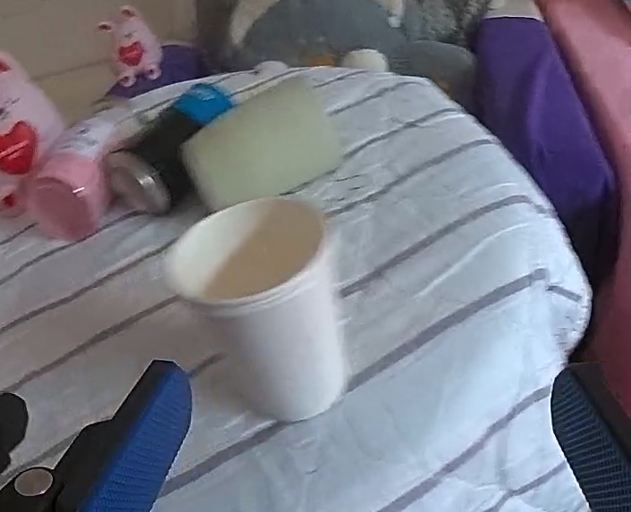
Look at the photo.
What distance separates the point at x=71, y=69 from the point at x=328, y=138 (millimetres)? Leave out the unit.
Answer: 1547
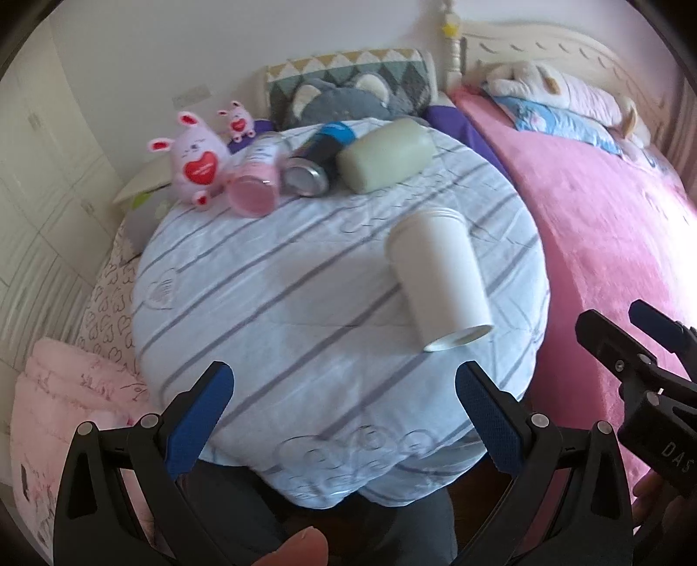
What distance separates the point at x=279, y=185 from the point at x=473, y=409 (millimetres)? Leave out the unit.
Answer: 316
